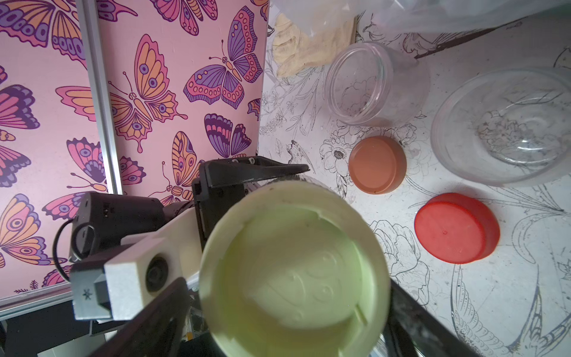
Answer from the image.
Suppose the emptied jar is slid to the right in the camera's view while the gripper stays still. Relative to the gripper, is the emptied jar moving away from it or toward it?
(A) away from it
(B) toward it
(A)
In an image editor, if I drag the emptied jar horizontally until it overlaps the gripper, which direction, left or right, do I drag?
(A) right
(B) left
(B)
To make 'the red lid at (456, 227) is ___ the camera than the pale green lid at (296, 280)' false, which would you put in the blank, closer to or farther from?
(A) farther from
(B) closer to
(B)
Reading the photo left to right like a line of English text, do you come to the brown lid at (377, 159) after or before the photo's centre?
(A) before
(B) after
(B)
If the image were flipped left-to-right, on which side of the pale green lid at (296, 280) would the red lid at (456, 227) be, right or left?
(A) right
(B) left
(B)
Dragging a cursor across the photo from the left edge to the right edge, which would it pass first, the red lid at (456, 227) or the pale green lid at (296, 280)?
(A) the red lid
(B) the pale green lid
(B)
